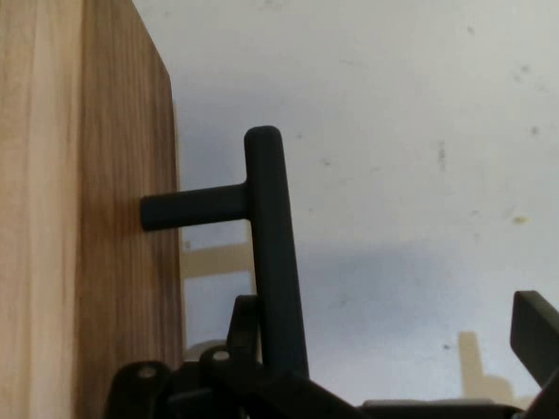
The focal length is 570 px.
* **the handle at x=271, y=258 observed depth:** 182 millimetres
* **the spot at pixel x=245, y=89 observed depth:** 306 millimetres
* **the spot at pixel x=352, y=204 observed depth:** 274 millimetres
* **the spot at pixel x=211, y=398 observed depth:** 125 millimetres
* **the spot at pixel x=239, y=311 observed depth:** 171 millimetres
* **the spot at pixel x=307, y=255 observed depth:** 268 millimetres
